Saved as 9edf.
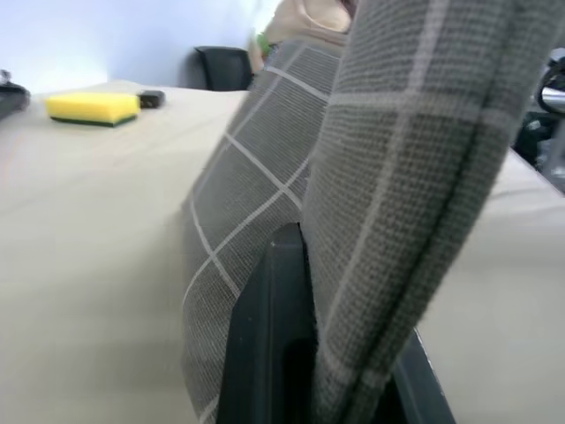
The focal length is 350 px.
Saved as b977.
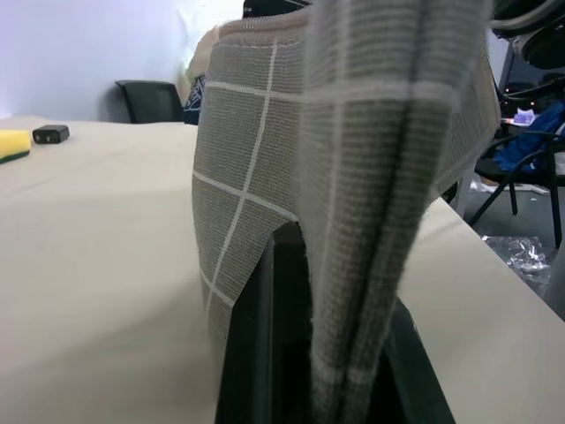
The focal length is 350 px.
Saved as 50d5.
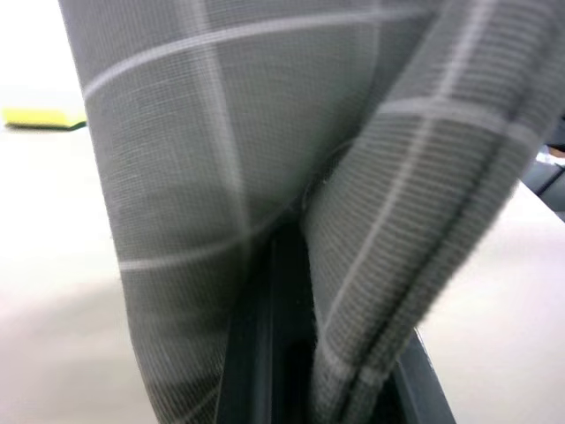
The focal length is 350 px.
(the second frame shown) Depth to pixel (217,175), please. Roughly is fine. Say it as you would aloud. Eleven centimetres.
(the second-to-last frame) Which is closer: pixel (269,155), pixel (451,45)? Pixel (451,45).
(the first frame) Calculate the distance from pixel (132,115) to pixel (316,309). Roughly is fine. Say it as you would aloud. Fifty-one centimetres.
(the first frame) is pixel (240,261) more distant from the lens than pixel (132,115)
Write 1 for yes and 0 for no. 0
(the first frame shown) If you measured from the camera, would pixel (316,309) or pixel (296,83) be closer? Pixel (316,309).
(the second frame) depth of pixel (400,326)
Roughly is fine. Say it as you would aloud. Seven centimetres.
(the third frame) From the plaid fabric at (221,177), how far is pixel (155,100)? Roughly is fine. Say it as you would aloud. Two centimetres.
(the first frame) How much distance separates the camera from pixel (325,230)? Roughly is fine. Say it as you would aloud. Six centimetres.
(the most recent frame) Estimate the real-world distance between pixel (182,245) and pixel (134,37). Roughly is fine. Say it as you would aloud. Four centimetres.
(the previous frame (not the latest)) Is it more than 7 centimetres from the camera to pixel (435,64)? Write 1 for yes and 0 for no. 0
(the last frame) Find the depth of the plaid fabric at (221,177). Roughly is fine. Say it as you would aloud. Six centimetres.
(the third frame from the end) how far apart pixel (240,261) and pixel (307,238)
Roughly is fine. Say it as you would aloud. Four centimetres.
